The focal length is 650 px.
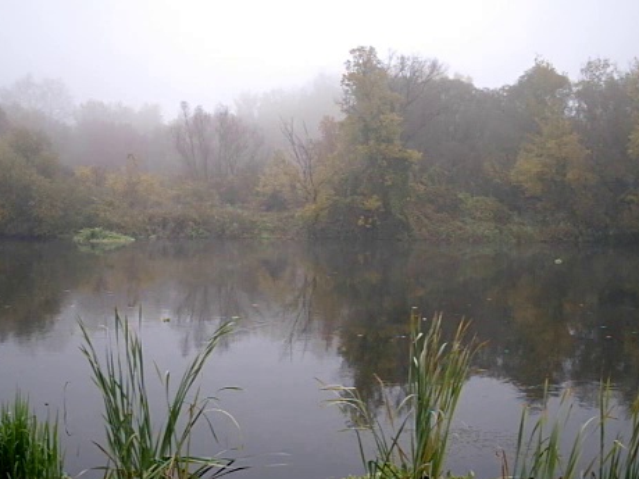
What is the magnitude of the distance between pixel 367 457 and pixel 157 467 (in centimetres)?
204

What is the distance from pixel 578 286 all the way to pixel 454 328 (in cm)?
650

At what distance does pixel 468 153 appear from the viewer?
33864 millimetres

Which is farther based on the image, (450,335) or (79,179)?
(79,179)

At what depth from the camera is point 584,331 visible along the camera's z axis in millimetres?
10521

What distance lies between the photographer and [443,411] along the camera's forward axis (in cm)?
385

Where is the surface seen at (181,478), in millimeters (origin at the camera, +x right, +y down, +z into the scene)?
(-812, 1404, 3822)

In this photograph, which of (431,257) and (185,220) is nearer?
(431,257)

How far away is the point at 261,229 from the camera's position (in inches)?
1191

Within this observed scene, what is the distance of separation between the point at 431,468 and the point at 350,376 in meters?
3.68

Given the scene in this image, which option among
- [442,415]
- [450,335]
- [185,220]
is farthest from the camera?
[185,220]

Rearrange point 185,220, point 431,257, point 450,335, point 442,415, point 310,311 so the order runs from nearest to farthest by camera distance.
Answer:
1. point 442,415
2. point 450,335
3. point 310,311
4. point 431,257
5. point 185,220

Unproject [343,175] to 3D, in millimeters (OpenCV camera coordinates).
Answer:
(1068, -2815, 28774)

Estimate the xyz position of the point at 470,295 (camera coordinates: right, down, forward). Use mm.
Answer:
(3194, 1178, 13927)

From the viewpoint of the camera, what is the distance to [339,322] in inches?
431

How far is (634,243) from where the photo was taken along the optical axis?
28.5 metres

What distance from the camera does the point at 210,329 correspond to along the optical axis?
1022cm

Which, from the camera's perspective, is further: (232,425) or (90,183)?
(90,183)

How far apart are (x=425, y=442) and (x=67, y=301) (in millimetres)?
10167

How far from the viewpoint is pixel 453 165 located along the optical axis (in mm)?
33879

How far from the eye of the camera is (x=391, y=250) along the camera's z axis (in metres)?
24.5

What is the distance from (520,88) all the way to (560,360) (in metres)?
28.0

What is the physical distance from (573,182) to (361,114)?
9664 mm
